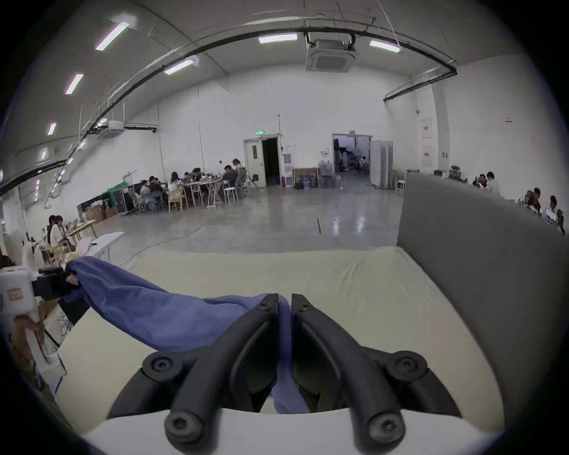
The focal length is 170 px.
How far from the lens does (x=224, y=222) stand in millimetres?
3808

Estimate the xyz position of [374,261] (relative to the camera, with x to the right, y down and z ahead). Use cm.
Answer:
(52.5, 19.4, 88.3)

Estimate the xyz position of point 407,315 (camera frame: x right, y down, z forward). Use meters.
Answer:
(0.496, 0.353, 0.500)

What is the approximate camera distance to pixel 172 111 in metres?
5.929

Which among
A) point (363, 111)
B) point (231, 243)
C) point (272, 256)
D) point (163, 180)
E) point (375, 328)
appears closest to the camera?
point (375, 328)

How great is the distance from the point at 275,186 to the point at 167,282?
7021 mm

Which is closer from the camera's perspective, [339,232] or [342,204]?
[339,232]

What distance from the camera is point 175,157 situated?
22.522 feet

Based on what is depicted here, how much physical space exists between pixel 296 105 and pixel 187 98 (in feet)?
17.537

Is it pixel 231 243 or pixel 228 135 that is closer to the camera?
pixel 231 243

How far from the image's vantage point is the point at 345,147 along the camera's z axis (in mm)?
7161

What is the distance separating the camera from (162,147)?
21.790 ft

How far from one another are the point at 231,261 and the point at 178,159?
27.775ft

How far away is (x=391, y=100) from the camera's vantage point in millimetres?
5363

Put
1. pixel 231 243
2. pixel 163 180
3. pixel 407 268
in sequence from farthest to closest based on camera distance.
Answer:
pixel 163 180
pixel 231 243
pixel 407 268

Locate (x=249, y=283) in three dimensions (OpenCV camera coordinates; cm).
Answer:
(-17.4, 28.0, 80.9)

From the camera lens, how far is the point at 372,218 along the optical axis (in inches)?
137.49

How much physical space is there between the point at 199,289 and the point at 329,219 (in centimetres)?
320.7

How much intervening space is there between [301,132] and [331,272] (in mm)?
7093

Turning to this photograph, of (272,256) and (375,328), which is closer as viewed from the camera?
(375,328)

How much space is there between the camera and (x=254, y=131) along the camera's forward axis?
648.6 cm

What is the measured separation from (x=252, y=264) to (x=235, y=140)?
23.784ft

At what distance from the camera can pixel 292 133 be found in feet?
21.313
